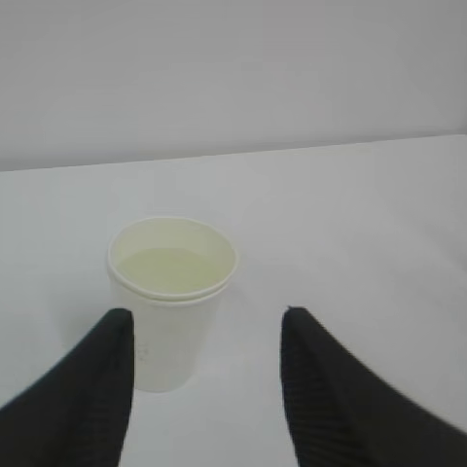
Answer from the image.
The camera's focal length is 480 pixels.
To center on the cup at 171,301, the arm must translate left.
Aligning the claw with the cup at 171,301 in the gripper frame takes 1.7 cm left and 5.0 cm down.
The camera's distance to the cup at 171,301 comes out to 23.5 cm.
